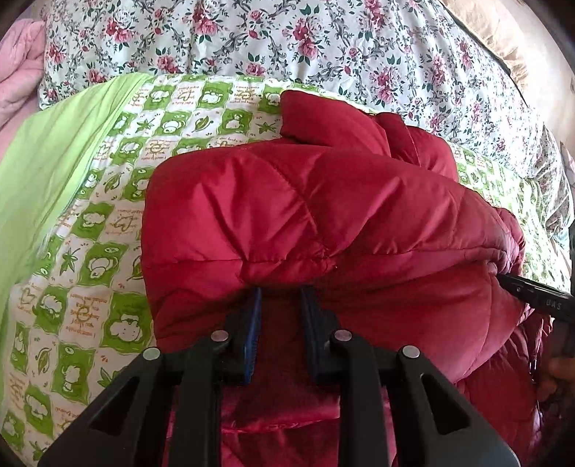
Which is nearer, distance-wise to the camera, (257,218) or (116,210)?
(257,218)

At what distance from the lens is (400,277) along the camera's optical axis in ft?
0.370

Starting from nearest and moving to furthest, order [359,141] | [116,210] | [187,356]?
[187,356], [116,210], [359,141]

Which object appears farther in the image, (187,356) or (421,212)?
(421,212)

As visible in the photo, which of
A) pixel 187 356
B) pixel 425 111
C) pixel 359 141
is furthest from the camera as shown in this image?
pixel 425 111

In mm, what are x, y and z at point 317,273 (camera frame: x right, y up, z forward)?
(15, -20, 111)

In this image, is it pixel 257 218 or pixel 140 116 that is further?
pixel 140 116

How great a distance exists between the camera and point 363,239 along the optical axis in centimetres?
11.0

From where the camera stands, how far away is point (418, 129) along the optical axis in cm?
24.8

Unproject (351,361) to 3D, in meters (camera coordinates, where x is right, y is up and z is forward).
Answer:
(0.021, -0.041, 0.063)

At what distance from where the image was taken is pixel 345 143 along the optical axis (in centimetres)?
20.8

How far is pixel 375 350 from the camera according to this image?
7.2 cm

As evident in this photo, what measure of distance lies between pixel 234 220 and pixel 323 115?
177mm

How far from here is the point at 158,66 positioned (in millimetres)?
230

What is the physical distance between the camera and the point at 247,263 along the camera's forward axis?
107 millimetres

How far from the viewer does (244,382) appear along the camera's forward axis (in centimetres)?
6.2

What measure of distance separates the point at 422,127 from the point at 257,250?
419 mm

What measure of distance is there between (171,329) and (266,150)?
0.104 meters

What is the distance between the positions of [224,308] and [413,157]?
0.257 meters

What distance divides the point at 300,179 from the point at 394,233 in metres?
0.057

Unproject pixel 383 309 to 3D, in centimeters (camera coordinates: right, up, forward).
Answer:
(5.2, -4.1, 10.9)

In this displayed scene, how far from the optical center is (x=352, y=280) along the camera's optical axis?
11.2 centimetres

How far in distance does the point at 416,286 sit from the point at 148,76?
40.4cm
